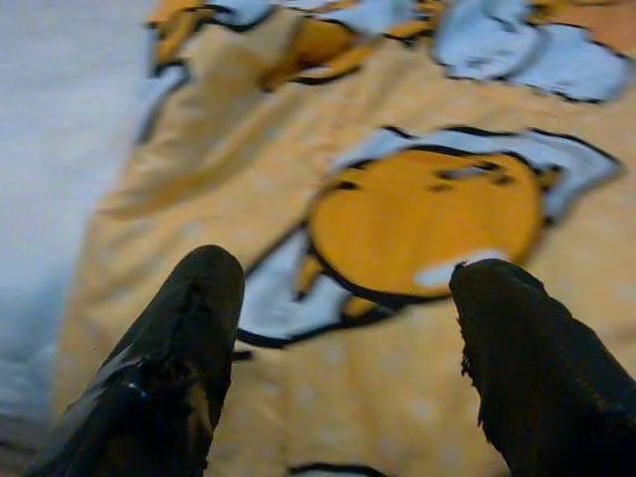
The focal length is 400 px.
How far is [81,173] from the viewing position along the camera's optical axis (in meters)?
0.330

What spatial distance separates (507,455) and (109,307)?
21.5 cm

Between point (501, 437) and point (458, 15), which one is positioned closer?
point (501, 437)

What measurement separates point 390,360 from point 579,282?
0.105 meters

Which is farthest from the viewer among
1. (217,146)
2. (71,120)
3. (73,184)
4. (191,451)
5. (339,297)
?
(71,120)

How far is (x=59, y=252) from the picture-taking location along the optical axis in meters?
0.283

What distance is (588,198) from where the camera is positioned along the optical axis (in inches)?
9.29

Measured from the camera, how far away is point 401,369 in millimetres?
197

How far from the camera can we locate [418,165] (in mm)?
265

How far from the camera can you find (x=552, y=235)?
0.728 ft

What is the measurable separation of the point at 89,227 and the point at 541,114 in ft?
1.029

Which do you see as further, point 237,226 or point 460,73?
point 460,73

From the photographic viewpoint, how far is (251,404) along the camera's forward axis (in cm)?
21.3

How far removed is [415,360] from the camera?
0.195 meters

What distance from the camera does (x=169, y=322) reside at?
0.067 m

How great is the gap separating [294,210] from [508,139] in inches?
6.16

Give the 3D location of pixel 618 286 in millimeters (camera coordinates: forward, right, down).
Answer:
(202, 151, 25)

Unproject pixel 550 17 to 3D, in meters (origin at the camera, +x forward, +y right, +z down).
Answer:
(0.404, 0.233, -0.220)

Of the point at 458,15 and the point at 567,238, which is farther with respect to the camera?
the point at 458,15

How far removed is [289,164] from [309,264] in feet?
0.270

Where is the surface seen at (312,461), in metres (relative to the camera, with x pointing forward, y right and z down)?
(0.209, -0.003, 0.117)

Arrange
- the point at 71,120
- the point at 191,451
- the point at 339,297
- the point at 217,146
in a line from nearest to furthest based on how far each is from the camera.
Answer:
1. the point at 191,451
2. the point at 339,297
3. the point at 217,146
4. the point at 71,120

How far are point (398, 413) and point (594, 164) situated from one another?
0.649ft
